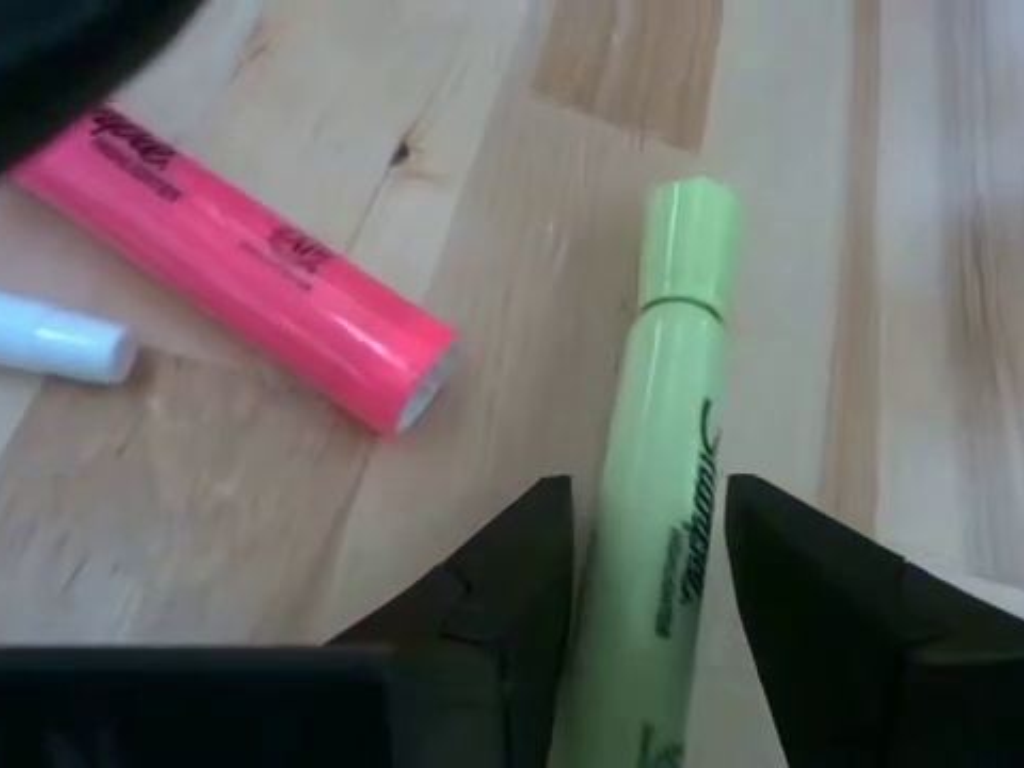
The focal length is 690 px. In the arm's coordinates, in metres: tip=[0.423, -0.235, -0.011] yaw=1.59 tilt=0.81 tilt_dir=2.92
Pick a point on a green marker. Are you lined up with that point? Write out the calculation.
Green marker: pixel (626, 694)
Spot straight below the gripper: (655, 510)
Error right in the picture ≈ -0.010 m
Error up in the picture ≈ -0.027 m
Picture right, in the arm's axes = (cos(yaw), sin(yaw)) = (cos(1.59), sin(1.59)) = (-0.019, 1.000)
Picture up, in the arm's axes = (-sin(yaw), cos(yaw)) = (-1.000, -0.019)
Move = error right × picture right + error up × picture up = -0.010 × (-0.019, 1.000) + (-0.027) × (-1.000, -0.019) = (0.027, -0.009) m
Target = tip + move = (0.423, -0.235) + (0.027, -0.009) = (0.450, -0.244) m
Length of the move = √(0.027² + (-0.009)²) = 0.028 m
Lined up (within 0.02 m)? 0.028 ≥ 0.02, so no
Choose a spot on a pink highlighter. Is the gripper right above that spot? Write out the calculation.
Pink highlighter: pixel (186, 225)
Spot straight below the gripper: (655, 510)
Error right in the picture ≈ -0.069 m
Error up in the picture ≈ 0.029 m
Picture right, in the arm's axes = (cos(yaw), sin(yaw)) = (cos(1.59), sin(1.59)) = (-0.019, 1.000)
Picture up, in the arm's axes = (-sin(yaw), cos(yaw)) = (-1.000, -0.019)
Move = error right × picture right + error up × picture up = -0.069 × (-0.019, 1.000) + 0.029 × (-1.000, -0.019) = (-0.028, -0.070) m
Target = tip + move = (0.423, -0.235) + (-0.028, -0.070) = (0.395, -0.305) m
Length of the move = √((-0.028)² + (-0.070)²) = 0.075 m
Lined up (within 0.02 m)? 0.075 ≥ 0.02, so no
